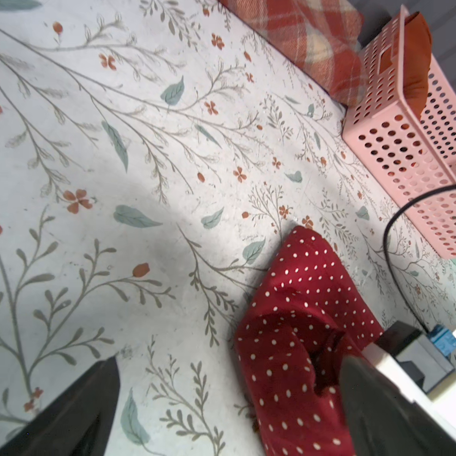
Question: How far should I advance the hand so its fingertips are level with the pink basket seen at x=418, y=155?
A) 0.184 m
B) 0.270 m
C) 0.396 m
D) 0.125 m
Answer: B) 0.270 m

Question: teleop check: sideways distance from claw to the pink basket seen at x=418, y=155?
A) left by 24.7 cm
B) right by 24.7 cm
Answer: B) right by 24.7 cm

